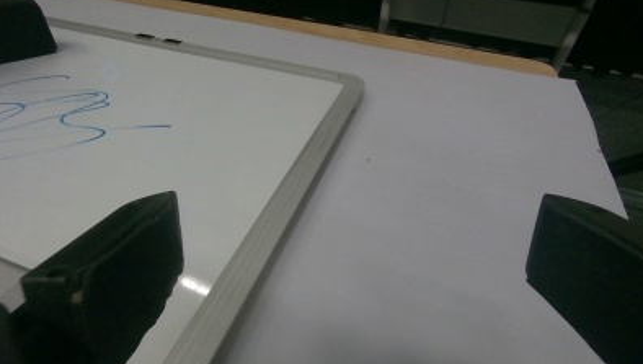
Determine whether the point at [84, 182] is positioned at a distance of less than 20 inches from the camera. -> yep
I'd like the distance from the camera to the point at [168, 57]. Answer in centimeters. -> Roughly 33.1 centimeters.
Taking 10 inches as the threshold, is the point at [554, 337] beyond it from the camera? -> nope
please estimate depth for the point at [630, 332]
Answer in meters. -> Approximately 0.065 meters.
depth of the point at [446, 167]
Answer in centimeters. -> Roughly 24.3 centimeters.
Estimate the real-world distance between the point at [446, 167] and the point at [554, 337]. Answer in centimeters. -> roughly 11.8 centimeters
